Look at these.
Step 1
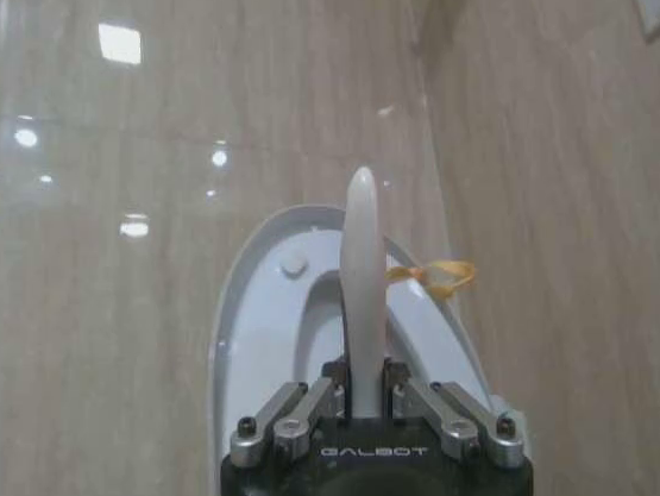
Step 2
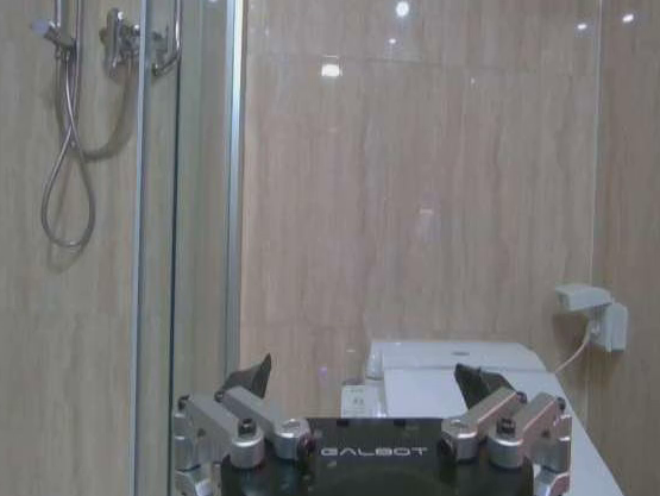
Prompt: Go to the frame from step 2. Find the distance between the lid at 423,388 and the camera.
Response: The camera is 786 millimeters from the lid at 423,388.

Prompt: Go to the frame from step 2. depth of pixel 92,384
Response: I'd say 1115 millimeters.

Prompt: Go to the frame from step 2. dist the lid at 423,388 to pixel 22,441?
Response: It comes to 1126 millimeters.

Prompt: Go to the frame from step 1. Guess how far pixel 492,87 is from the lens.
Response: About 932 millimeters.

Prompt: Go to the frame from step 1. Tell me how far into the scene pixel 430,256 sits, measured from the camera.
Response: Close to 1008 millimeters.

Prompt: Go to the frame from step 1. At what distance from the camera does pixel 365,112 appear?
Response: It's roughly 1063 millimeters from the lens.

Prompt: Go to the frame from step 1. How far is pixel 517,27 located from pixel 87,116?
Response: Roughly 938 millimeters in a straight line.

